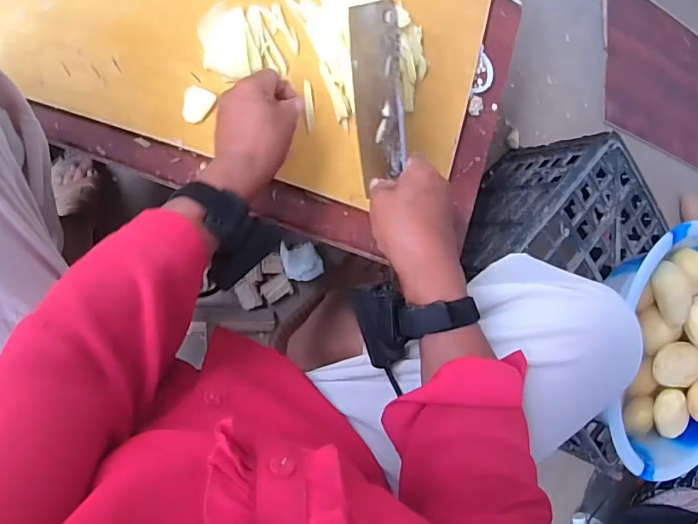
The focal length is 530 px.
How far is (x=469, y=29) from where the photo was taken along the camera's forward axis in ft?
1.953

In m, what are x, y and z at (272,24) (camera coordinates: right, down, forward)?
(-0.081, -0.254, 0.517)

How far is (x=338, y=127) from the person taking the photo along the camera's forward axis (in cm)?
54.3

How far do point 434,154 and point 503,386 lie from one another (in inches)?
11.60

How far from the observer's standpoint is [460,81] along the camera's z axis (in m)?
0.593

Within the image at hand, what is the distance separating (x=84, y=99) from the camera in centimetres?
46.1

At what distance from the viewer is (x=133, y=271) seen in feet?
1.051

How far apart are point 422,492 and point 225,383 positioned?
0.583 feet

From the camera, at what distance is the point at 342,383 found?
0.465 m

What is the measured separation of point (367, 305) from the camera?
43.7 centimetres

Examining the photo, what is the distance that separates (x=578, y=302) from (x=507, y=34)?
15.29 inches

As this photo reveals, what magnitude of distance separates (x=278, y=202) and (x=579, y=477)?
97.6 cm

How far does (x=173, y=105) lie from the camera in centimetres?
49.2

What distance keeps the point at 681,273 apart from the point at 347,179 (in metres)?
0.496

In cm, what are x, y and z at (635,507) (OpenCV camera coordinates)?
(56.0, 48.2, 83.4)

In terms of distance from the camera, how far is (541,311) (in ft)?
1.465

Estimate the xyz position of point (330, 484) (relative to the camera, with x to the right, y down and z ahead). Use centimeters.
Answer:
(-1.0, 11.5, 25.6)

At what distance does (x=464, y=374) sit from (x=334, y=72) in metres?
0.337
